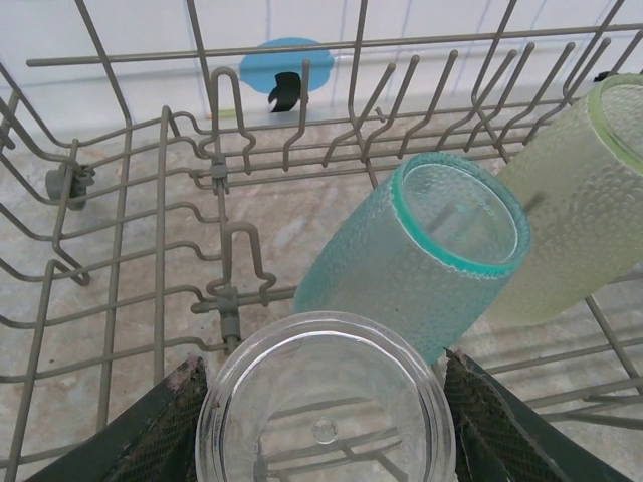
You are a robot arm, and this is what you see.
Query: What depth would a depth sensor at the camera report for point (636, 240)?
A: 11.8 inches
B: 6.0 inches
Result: B: 6.0 inches
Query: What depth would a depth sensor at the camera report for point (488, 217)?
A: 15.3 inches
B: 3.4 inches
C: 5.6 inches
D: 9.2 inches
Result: C: 5.6 inches
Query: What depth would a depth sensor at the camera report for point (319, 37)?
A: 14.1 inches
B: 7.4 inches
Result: A: 14.1 inches
